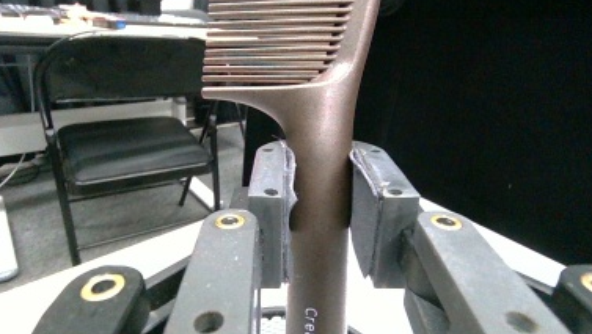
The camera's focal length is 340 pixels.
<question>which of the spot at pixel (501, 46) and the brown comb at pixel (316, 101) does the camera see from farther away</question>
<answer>the spot at pixel (501, 46)</answer>
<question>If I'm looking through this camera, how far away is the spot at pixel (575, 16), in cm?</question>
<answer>72.6 cm</answer>
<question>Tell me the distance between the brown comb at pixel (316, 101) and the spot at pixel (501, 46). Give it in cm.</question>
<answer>94.6 cm</answer>
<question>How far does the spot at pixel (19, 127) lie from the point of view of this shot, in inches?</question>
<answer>46.9 in</answer>
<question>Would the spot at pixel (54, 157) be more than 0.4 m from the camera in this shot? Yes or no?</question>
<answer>yes</answer>
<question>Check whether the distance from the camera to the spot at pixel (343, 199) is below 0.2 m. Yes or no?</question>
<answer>yes</answer>
